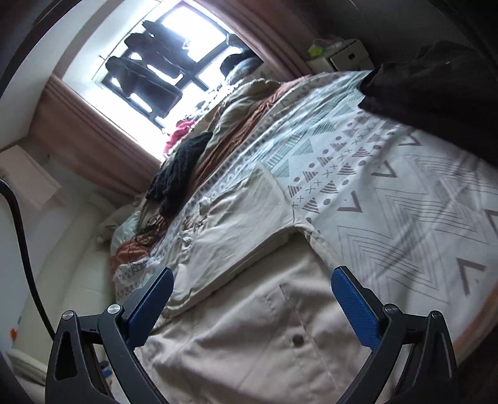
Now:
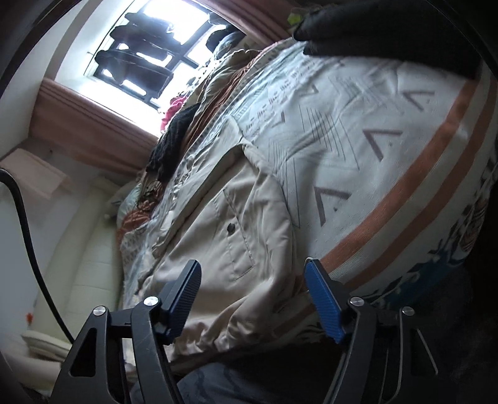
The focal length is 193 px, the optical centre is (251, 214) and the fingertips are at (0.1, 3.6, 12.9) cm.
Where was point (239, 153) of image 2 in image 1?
[295, 234]
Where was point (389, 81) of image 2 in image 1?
[474, 191]
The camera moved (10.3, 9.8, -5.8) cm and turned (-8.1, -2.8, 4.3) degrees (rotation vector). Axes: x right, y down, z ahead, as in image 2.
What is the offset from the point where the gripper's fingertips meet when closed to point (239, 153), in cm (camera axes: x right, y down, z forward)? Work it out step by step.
In image 1: (295, 234)
Lens distortion: small
With the camera's turn undone = (295, 234) rotated by (8.1, 2.8, -4.3) degrees = (305, 203)
Shift in x = 305 − 239 = 66 px
Pixels from centre = 305 − 251 = 54 px
Depth = (focal length × move right − pixels from centre × move ahead) ÷ shift = (193 × 10.3 − 54 × (-5.8)) ÷ 66 = (1987.9 − (-313.2)) ÷ 66 = 2301.1 ÷ 66 = 34.9 cm
Right of the camera ≈ -2.2 cm
Down from the camera ≈ -11.5 cm
From the fingertips = (right, down, depth) − fingertips = (-2.2, -11.5, 34.9) − (0.1, 3.6, 12.9) = (-2.3, -15.1, 22.0) cm
Between the fingers? no
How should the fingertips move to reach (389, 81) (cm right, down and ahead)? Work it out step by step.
In image 1: (474, 191)
Lens distortion: too large to triangulate
Depth ≈ 14.2 cm
Right of the camera ≈ 16.5 cm
Down from the camera ≈ -15.9 cm
From the fingertips = (right, down, depth) − fingertips = (16.5, -15.9, 14.2) − (0.1, 3.6, 12.9) = (16.4, -19.5, 1.3) cm
Between the fingers? no
